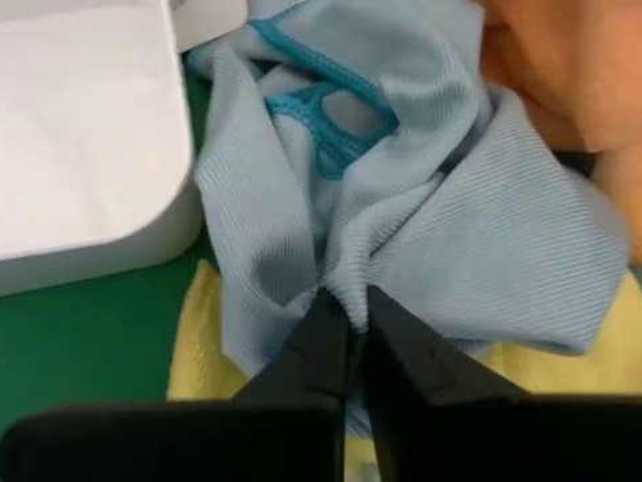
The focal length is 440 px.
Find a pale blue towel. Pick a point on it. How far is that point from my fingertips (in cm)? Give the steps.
Where the fingertips would meet: pixel (349, 317), depth ≈ 10.9 cm
Pale blue towel: pixel (353, 105), depth ≈ 16.9 cm
Forward = object depth - fingertip depth = 16.9 - 10.9 = 6.0 cm
Right of the fingertips ≈ 0.8 cm
Down from the fingertips ≈ -7.2 cm
Straight-line distance = sqrt(forward^2 + right^2 + down^2) = sqrt(6.0^2 + 0.8^2 + (-7.2)^2) = 9.4 cm
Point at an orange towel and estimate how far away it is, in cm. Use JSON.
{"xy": [623, 87], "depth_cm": 14.2}
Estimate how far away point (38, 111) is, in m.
0.189
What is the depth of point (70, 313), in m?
0.178
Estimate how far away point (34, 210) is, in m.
0.180
